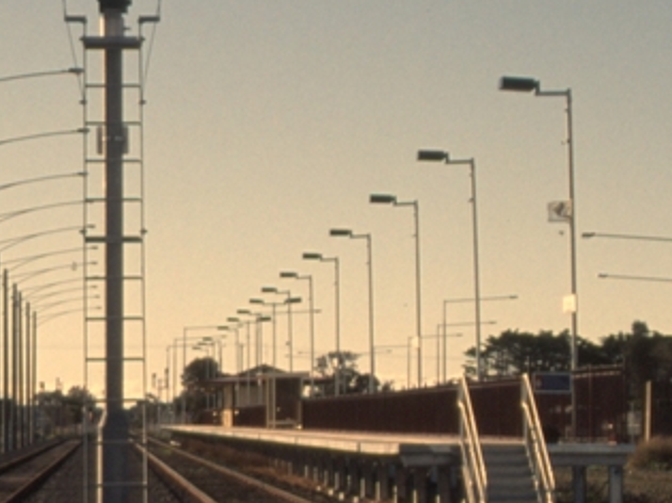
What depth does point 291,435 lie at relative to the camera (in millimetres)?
48929

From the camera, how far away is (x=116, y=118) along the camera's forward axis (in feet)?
44.9

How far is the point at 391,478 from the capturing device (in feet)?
129

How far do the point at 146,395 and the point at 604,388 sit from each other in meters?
19.7

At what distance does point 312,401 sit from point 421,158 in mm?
16911

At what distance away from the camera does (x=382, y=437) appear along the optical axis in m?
34.4

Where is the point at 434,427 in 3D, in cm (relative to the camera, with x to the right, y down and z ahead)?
(196, 351, 3794)

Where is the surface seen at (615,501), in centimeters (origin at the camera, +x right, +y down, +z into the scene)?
(422, 379, 2861)

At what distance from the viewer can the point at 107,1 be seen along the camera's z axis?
45.1 feet

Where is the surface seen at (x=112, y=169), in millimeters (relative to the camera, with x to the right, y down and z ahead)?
(-1587, -582, 13626)

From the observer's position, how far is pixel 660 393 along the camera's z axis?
66495 millimetres

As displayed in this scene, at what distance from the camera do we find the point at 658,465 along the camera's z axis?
51.1 metres

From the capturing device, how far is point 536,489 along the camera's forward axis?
2725 cm

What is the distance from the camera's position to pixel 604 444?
2847cm

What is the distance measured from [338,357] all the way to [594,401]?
3839 centimetres
